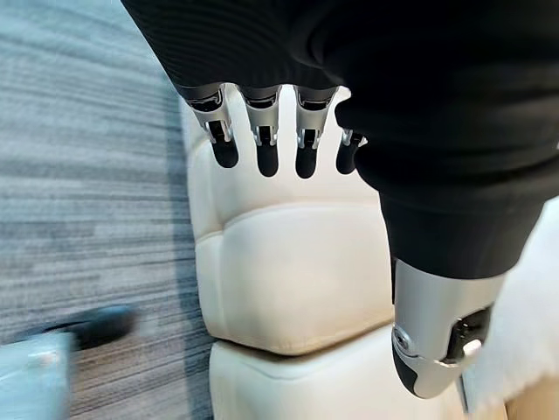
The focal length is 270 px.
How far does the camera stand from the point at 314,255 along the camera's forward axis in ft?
1.205

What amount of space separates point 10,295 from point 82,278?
4.05 inches

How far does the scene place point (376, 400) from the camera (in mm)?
378

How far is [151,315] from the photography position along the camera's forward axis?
569mm

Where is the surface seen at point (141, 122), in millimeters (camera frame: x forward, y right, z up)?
(640, -340, 242)

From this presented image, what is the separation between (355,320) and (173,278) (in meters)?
0.413

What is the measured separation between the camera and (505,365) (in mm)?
471

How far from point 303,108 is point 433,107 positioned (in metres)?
0.109

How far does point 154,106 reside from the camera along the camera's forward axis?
66.4cm

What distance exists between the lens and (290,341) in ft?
1.156

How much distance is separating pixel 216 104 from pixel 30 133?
2.043ft

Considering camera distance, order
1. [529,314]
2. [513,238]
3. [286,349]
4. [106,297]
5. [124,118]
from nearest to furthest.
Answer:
[513,238]
[286,349]
[529,314]
[106,297]
[124,118]

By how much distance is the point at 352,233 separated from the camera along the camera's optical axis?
40.7 cm

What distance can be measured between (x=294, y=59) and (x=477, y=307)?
73 mm

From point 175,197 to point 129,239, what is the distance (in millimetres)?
138

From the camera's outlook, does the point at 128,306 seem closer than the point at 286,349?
No

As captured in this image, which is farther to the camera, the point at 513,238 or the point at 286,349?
the point at 286,349

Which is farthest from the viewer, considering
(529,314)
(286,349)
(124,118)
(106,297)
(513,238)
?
(124,118)

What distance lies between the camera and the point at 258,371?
0.383m

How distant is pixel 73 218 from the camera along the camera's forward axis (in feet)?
1.748

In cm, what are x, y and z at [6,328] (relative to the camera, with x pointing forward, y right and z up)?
(44.8, -46.8, -17.0)

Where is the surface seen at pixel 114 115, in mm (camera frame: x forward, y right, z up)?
(612, -386, 247)

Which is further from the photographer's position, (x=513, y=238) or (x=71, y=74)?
(x=71, y=74)
